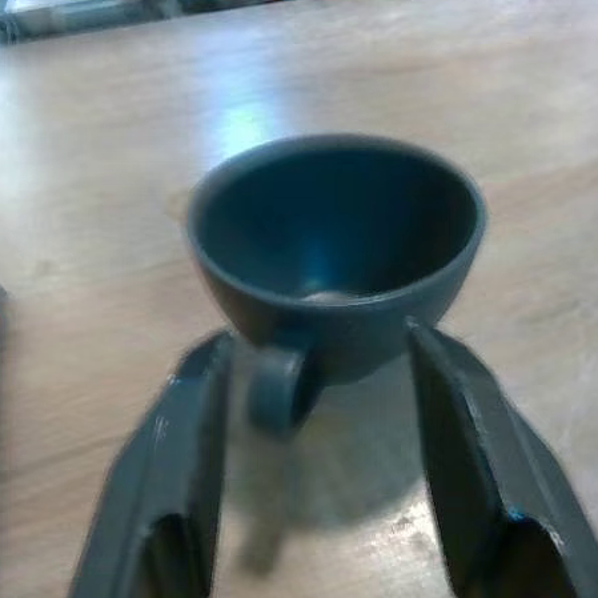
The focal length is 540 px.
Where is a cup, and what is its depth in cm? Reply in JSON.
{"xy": [330, 237], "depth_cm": 20.6}
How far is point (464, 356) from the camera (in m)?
0.088
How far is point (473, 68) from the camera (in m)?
0.423
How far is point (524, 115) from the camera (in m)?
0.356
